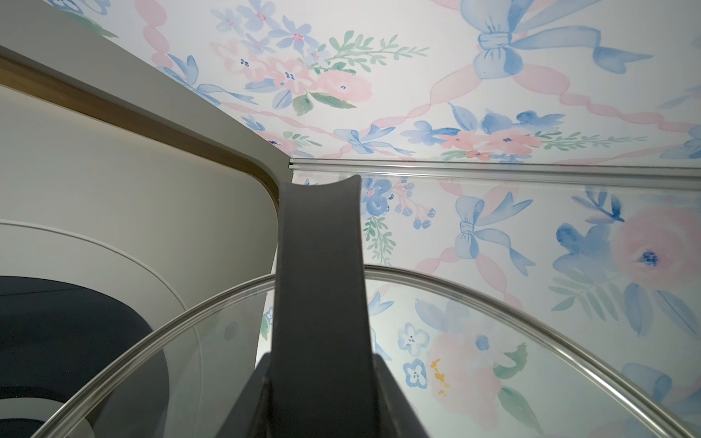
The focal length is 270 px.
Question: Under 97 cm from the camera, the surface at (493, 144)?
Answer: Yep

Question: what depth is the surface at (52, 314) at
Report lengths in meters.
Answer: 0.848 m

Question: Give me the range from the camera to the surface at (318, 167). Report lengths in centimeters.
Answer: 86.2 cm

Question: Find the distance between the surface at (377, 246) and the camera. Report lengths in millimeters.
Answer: 779 mm

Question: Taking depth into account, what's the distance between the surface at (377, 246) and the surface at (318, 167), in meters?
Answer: 0.303 m

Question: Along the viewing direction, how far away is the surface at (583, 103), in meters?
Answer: 0.372 m

